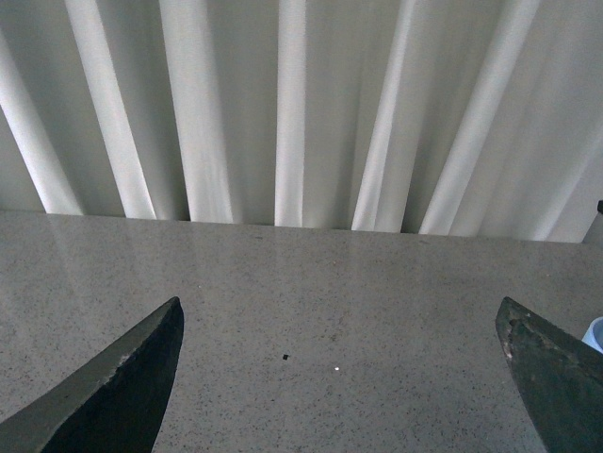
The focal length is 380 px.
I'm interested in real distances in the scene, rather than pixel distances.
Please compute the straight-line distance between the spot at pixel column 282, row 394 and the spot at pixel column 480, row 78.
47.1 cm

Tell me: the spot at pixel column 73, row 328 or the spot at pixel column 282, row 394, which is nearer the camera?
the spot at pixel column 282, row 394

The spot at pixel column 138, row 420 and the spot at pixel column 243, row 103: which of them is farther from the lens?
the spot at pixel column 243, row 103

